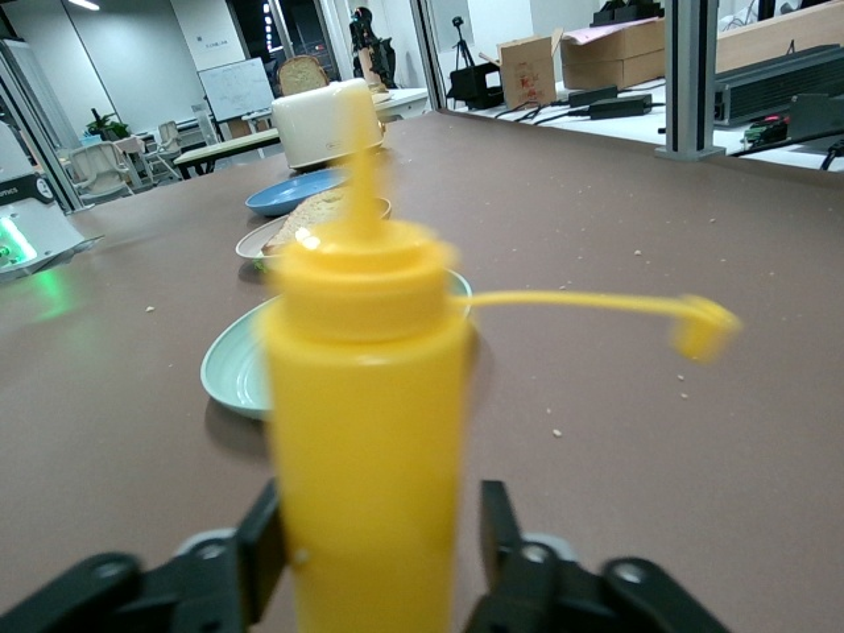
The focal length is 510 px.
Query: how far the yellow plastic squeeze bottle at (367, 339) from gripper fingers
Result: 8.3 cm
